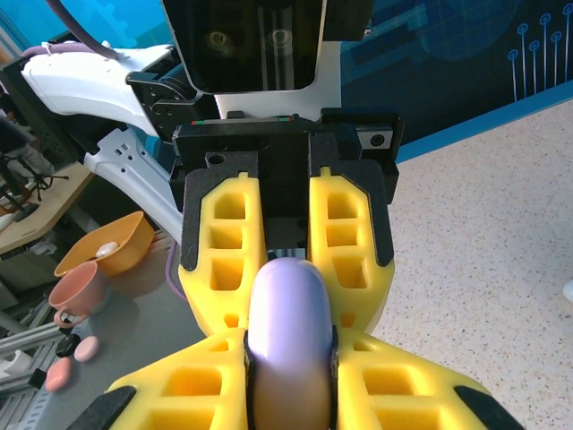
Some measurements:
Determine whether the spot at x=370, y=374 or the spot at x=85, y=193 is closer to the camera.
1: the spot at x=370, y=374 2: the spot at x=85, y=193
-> 1: the spot at x=370, y=374
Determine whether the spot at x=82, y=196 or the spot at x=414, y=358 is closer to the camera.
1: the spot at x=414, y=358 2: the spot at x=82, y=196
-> 1: the spot at x=414, y=358
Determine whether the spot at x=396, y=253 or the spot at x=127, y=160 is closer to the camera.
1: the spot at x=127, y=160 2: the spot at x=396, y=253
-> 1: the spot at x=127, y=160
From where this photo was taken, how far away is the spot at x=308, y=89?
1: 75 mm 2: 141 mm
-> 2: 141 mm
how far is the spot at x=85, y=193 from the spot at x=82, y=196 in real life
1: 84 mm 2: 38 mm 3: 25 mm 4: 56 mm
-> 3: 25 mm
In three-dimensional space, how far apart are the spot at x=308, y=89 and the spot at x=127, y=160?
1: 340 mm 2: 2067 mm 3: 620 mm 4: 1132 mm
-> 1: 340 mm
